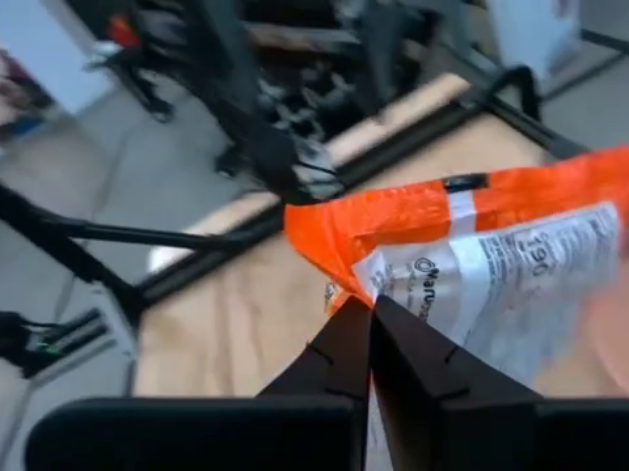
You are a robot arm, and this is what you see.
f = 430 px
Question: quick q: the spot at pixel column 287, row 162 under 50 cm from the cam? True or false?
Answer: False

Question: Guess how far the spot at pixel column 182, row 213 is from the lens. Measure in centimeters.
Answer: Around 288.7 cm

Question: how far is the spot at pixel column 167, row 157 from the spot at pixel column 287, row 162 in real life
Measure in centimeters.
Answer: Around 337.2 cm

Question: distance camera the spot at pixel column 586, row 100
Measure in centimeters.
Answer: Around 185.3 cm

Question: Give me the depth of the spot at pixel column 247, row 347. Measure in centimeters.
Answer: Around 61.8 cm

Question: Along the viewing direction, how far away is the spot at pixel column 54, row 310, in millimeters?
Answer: Around 2839 mm

